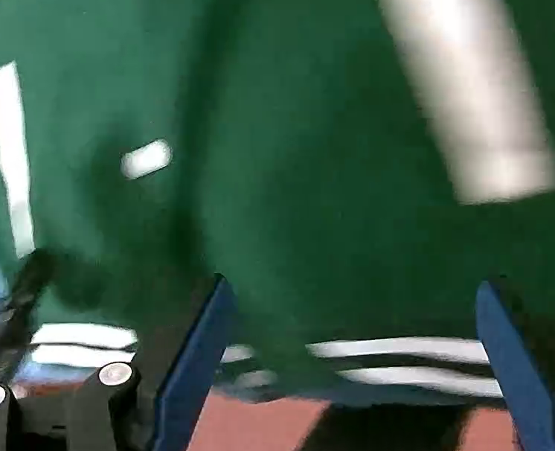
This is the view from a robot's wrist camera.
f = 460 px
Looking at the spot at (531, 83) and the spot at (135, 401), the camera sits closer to the spot at (135, 401).
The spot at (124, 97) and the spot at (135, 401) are 17 centimetres apart.
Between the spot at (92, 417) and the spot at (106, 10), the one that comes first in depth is the spot at (92, 417).
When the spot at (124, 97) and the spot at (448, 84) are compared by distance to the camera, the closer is the spot at (448, 84).
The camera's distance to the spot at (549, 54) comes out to 12 centimetres.
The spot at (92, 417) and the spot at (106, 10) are 19 centimetres apart.
